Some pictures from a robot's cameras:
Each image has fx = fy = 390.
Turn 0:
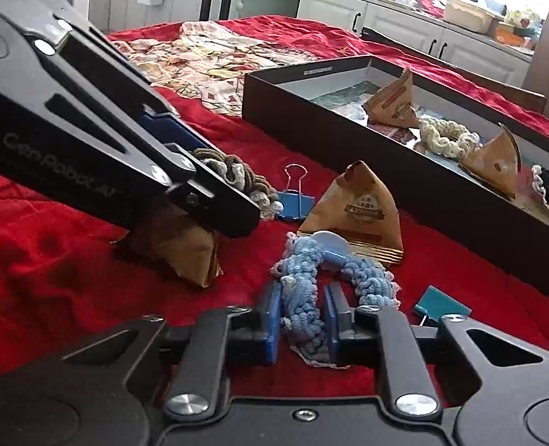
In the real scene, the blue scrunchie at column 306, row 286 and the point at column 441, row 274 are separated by 0.110 meters, point to point.
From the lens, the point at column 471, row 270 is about 0.211 meters away.
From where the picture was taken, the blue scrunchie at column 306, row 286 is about 0.133 meters away.
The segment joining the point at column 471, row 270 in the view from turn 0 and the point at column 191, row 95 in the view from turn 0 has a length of 0.280 meters.
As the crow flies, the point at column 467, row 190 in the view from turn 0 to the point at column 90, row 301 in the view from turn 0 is 0.212 meters.
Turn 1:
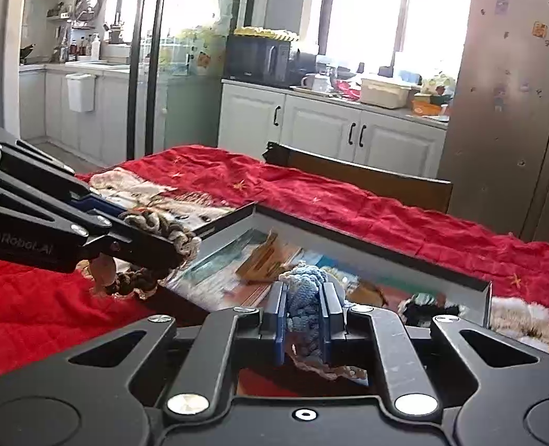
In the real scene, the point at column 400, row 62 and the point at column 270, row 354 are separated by 2.267 meters, point to point.
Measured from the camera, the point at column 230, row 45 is 2.173 meters away.
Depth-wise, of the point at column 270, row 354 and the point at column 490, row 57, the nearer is the point at column 270, row 354.
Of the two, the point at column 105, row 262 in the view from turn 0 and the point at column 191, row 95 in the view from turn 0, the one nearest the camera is the point at column 105, row 262 in the view from turn 0.
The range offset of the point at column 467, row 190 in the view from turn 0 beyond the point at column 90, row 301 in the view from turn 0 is 0.060 meters.
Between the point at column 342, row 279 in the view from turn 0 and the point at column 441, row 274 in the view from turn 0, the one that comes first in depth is the point at column 342, row 279 in the view from turn 0.
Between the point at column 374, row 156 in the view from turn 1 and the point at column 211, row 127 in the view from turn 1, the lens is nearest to the point at column 374, row 156 in the view from turn 1.
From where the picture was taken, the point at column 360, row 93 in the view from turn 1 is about 1.979 meters away.
